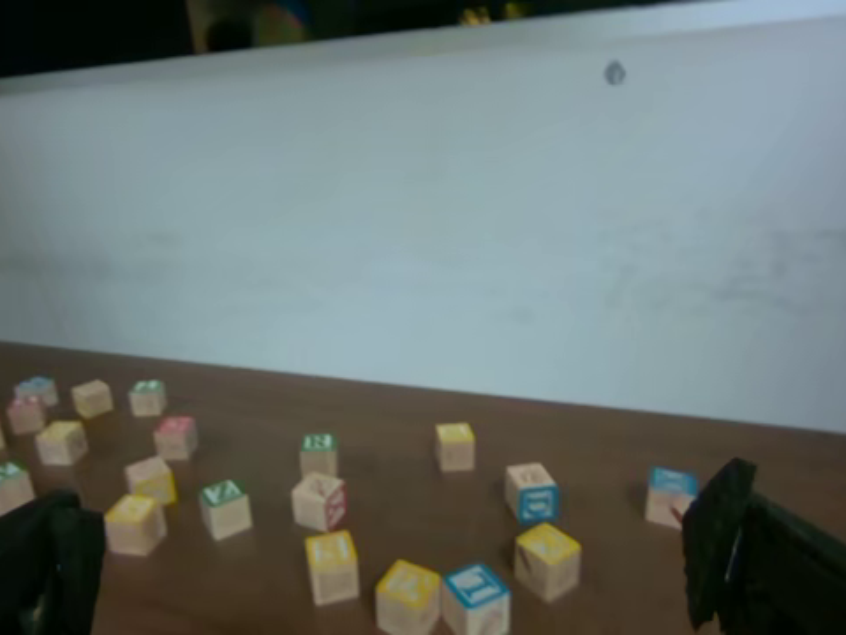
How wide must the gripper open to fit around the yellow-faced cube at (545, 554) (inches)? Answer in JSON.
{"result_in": 1.9}

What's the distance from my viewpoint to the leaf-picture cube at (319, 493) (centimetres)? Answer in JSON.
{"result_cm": 44.6}

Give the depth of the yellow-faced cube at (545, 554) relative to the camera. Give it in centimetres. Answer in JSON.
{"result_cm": 37.0}

